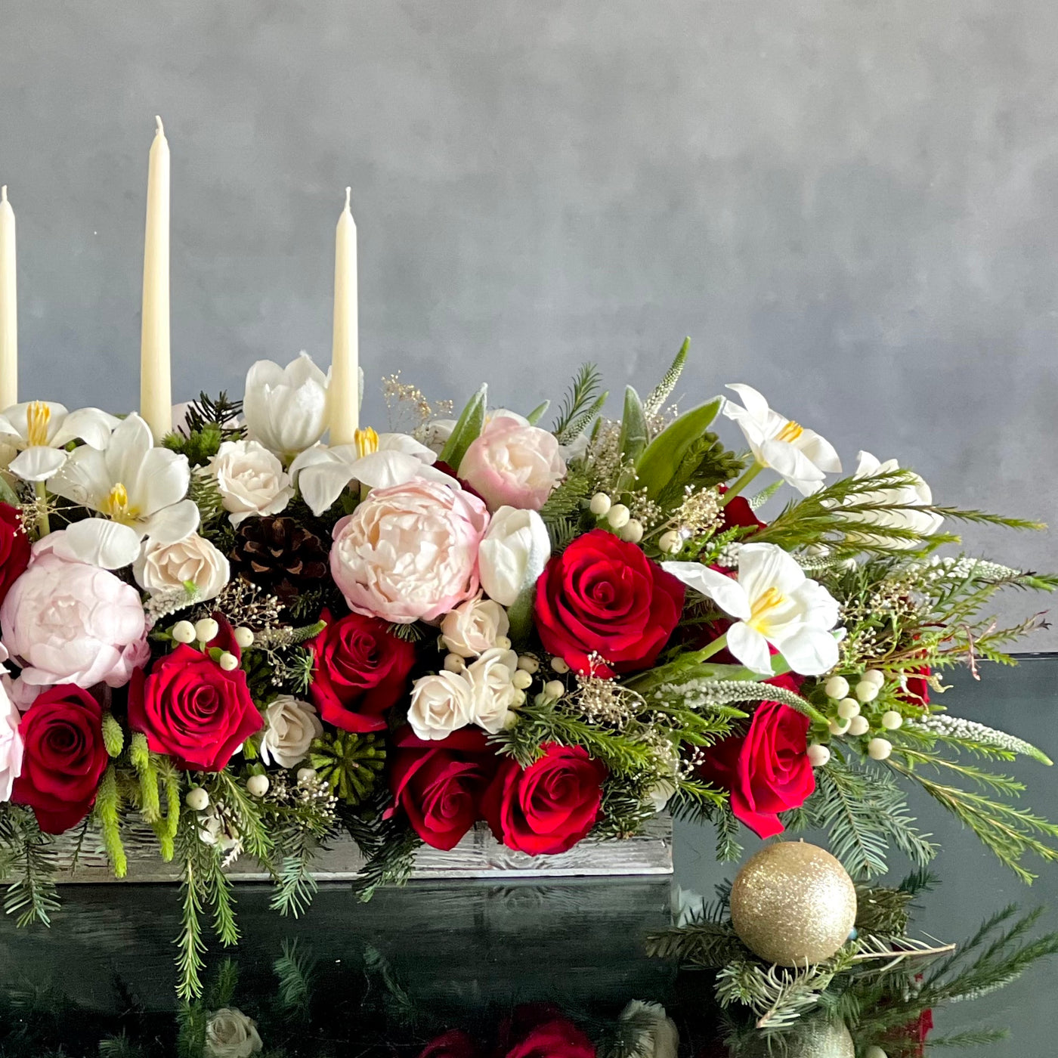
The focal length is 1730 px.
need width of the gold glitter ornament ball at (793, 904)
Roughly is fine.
That'd be about 61 millimeters.
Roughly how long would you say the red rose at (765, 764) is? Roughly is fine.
That's around 83 millimeters.
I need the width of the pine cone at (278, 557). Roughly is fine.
I'd say 51 millimeters.
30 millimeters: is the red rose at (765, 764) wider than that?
Yes.
